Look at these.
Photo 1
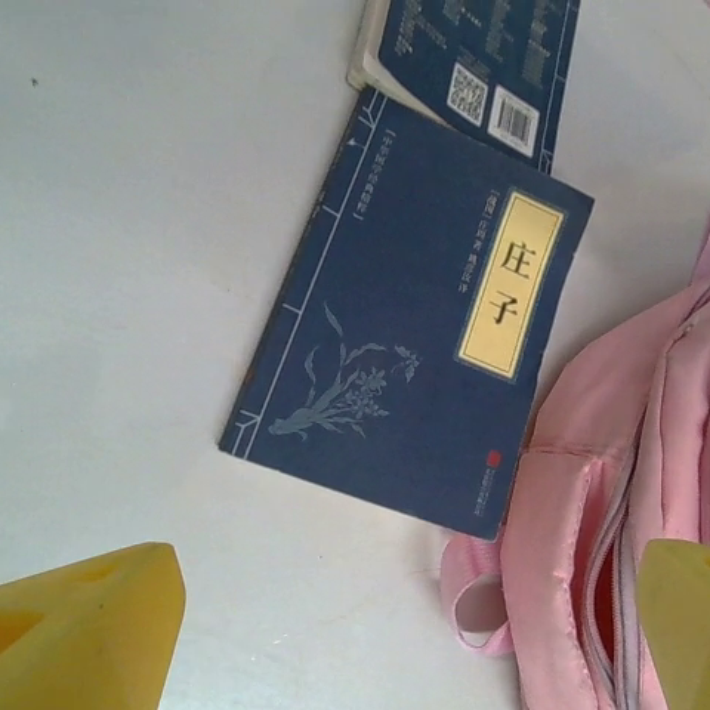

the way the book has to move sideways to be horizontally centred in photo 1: left.
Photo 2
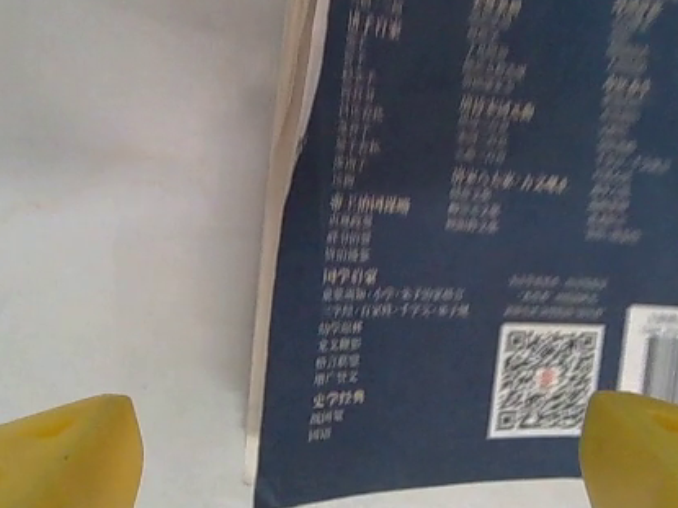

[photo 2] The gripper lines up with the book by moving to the right.
